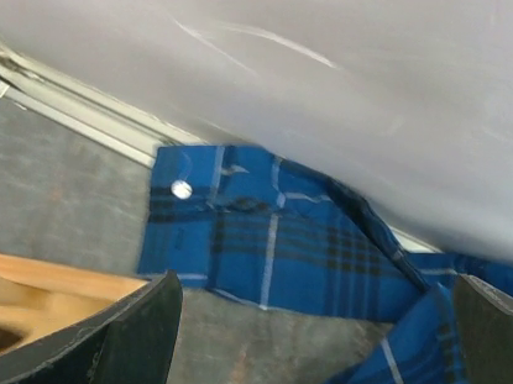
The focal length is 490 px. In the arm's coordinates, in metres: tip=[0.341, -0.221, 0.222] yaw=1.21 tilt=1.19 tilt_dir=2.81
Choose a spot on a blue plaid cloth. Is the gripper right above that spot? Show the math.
Blue plaid cloth: pixel (252, 226)
Where the gripper would land: (344, 342)
Error right in the picture ≈ -0.064 m
Error up in the picture ≈ 0.083 m
Picture right, in the arm's axes = (cos(yaw), sin(yaw)) = (cos(1.21), sin(1.21)) = (0.353, 0.936)
Picture up, in the arm's axes = (-sin(yaw), cos(yaw)) = (-0.936, 0.353)
Move = error right × picture right + error up × picture up = -0.064 × (0.353, 0.936) + 0.083 × (-0.936, 0.353) = (-0.100, -0.031) m
Goal = tip + move = (0.341, -0.221) + (-0.100, -0.031) = (0.241, -0.252) m
Distance to move = √((-0.100)² + (-0.031)²) = 0.105 m
Lined up (within 0.02 m)? 0.105 ≥ 0.02, so no
